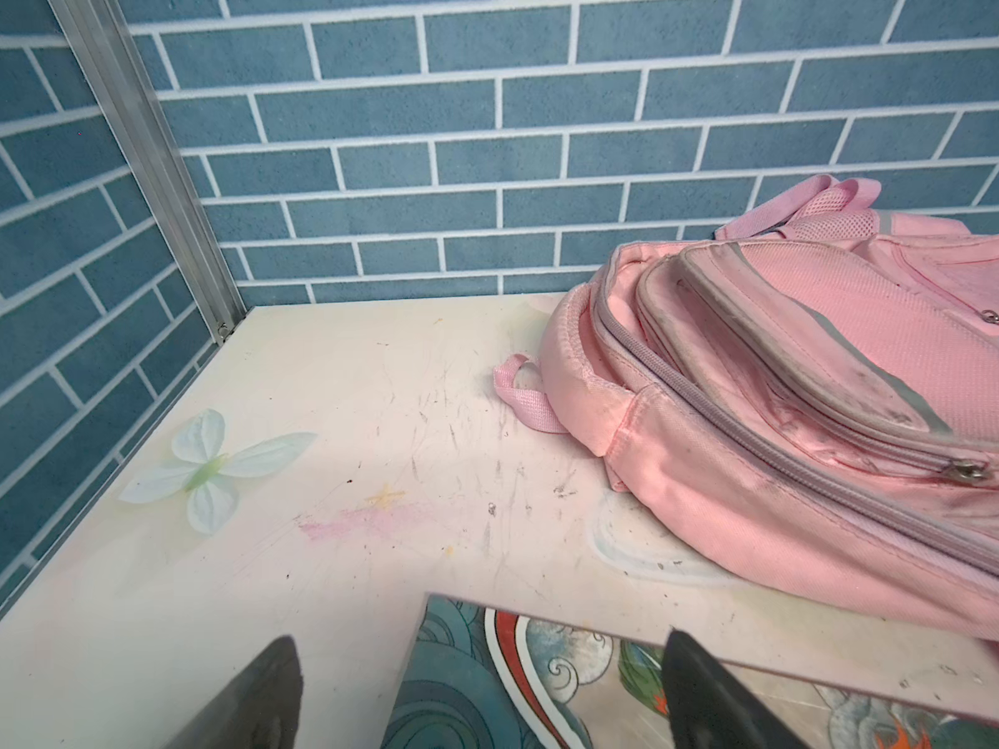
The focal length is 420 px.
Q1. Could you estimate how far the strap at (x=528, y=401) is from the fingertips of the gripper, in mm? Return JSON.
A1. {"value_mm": 217}

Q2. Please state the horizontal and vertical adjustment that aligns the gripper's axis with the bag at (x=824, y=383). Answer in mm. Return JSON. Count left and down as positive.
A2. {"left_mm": -169, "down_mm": -7}

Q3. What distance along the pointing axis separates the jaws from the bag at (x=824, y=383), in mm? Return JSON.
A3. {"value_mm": 122}

